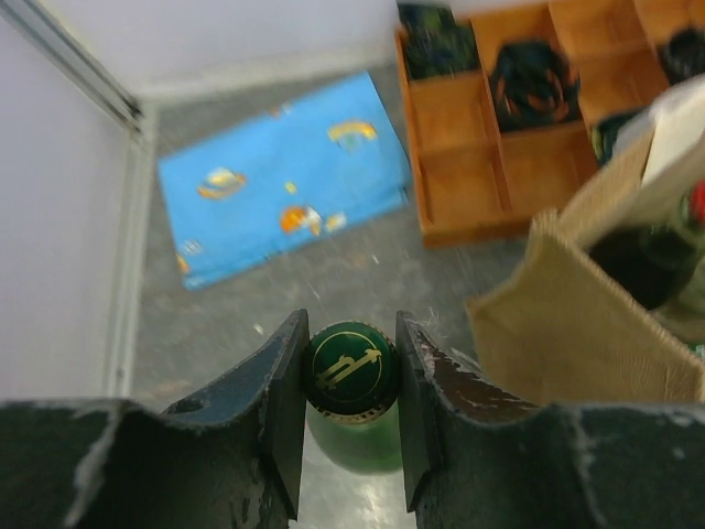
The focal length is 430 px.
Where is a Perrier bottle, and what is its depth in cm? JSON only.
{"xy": [350, 369], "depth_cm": 11.6}
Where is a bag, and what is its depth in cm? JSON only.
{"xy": [554, 309], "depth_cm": 23.0}
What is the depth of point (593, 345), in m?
0.216
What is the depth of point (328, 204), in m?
0.477
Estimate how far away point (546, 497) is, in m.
0.030
